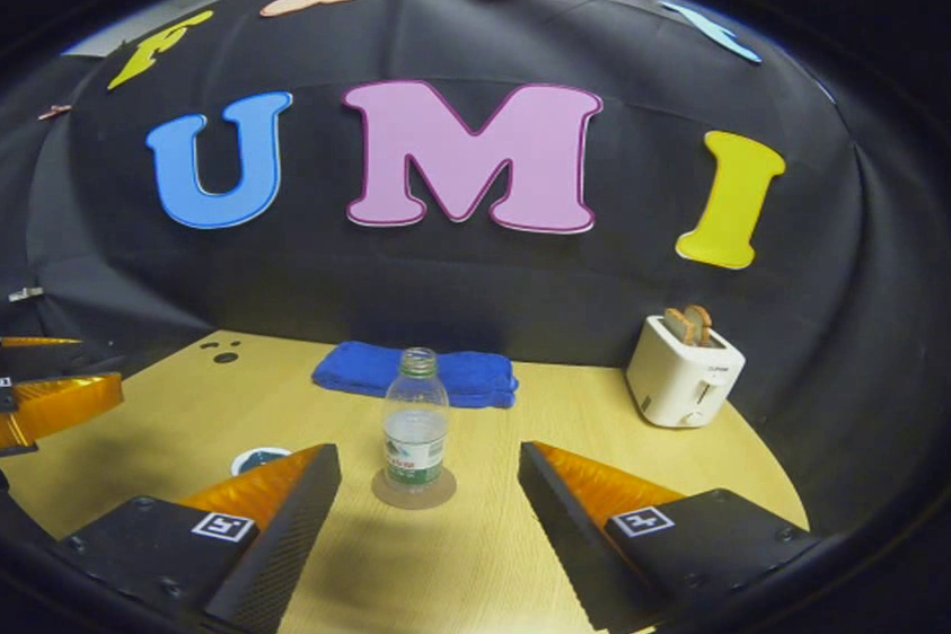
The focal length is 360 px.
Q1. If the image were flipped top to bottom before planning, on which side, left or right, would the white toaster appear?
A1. Right.

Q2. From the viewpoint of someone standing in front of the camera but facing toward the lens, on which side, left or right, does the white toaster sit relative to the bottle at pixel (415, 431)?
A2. Left.

